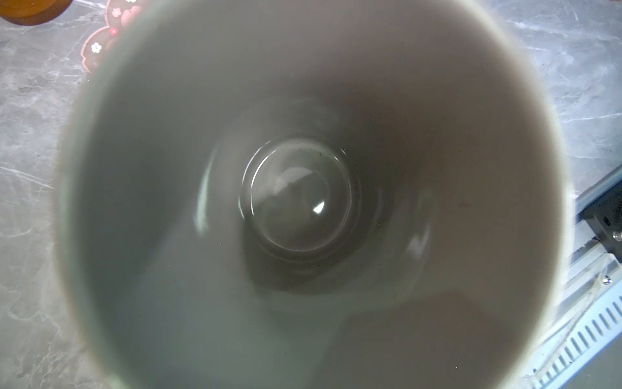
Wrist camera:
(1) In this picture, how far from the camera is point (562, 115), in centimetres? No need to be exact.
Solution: About 27 cm from the camera.
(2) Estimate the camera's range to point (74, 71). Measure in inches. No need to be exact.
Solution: It's 10 in away.
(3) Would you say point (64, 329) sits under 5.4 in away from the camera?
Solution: no
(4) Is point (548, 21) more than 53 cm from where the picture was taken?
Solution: no
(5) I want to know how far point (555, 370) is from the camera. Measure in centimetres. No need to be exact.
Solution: The camera is 24 cm from point (555, 370).
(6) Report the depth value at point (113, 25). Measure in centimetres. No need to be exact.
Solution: Close to 27 cm.
